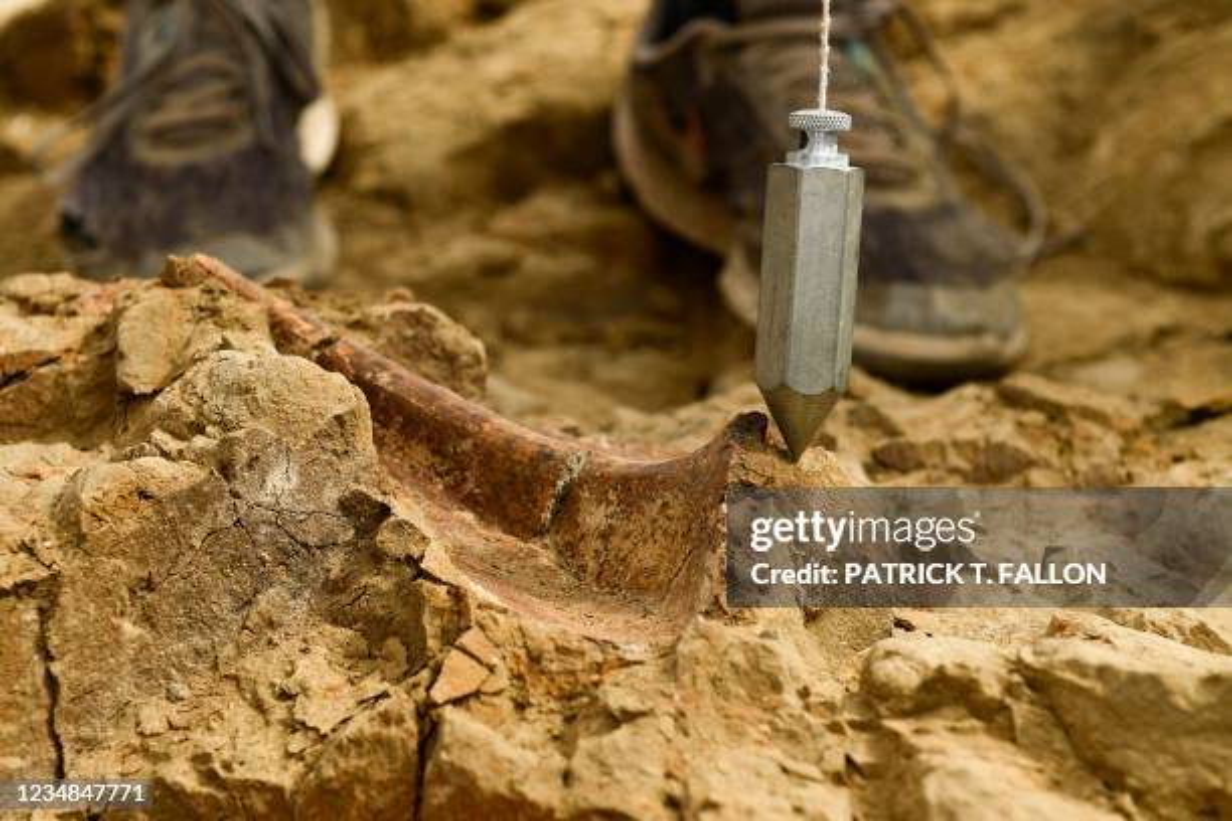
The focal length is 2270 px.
camera-to-shoe sole seen at 745,282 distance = 39.2 inches
viewer distance to the brown dinosaur bone seen at 532,491 = 26.3 inches
pixel 520,210 distance to camera = 44.2 inches
the metal plumb bob body seen at 810,278 depth estimate = 24.1 inches
distance from camera to pixel 89,413 = 27.6 inches
